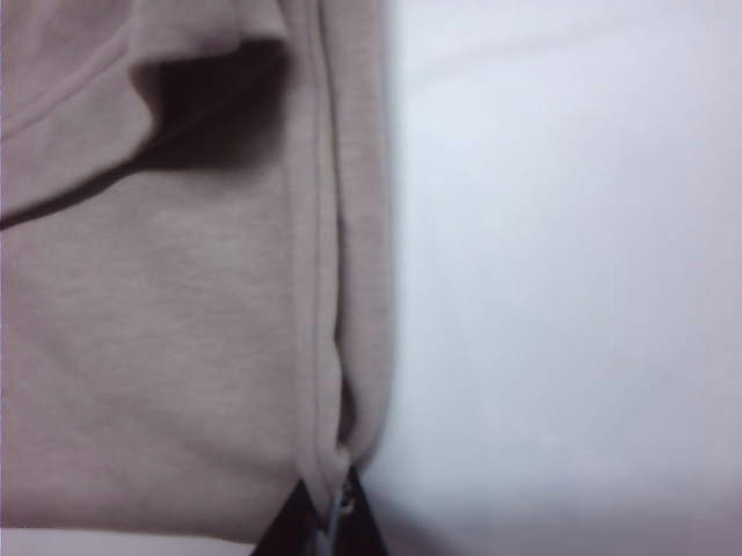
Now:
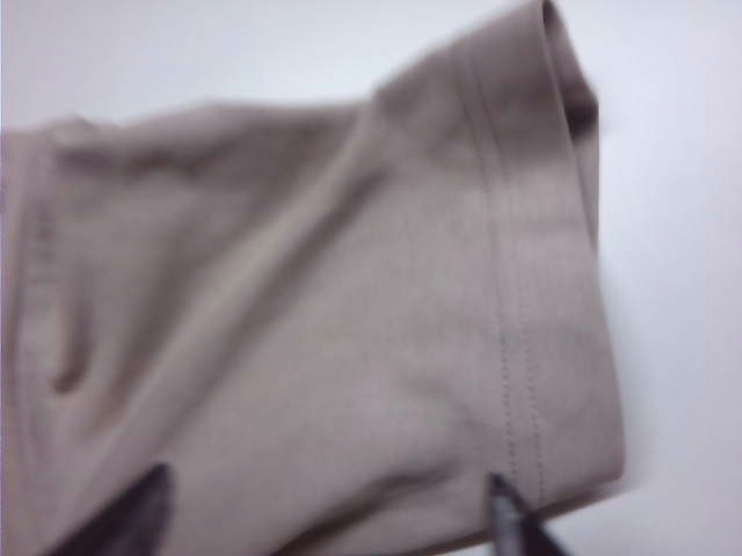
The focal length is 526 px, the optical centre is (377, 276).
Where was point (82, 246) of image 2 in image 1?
out of view
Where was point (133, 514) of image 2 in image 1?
on the gripper
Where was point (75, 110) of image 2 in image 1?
out of view
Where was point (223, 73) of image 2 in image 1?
out of view
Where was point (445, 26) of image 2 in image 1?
out of view
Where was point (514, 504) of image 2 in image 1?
on the gripper
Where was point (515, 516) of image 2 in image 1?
on the gripper
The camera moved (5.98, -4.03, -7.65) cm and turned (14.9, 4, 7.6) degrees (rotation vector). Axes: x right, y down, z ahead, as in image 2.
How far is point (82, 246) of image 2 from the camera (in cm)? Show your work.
Same point in image 1: out of view, so can't triangulate
Depth ≈ 18.7 cm
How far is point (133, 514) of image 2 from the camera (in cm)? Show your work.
Same point in image 1: it moves with the camera, so can't triangulate
Depth ≈ 8.0 cm
